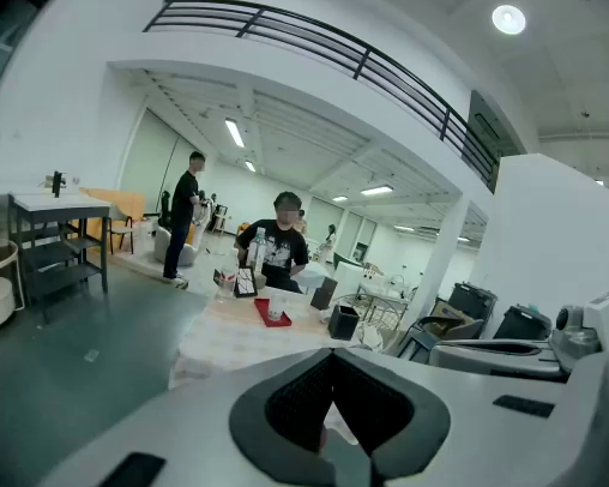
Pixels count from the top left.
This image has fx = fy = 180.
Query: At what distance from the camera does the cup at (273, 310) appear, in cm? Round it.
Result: About 65 cm.
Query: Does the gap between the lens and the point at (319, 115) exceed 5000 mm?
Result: No.
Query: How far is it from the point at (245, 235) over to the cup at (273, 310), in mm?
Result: About 817 mm.
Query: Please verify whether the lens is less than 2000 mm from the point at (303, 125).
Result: No.
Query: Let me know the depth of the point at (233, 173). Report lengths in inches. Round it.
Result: About 202 in.
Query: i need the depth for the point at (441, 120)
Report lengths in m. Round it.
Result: About 2.00 m.
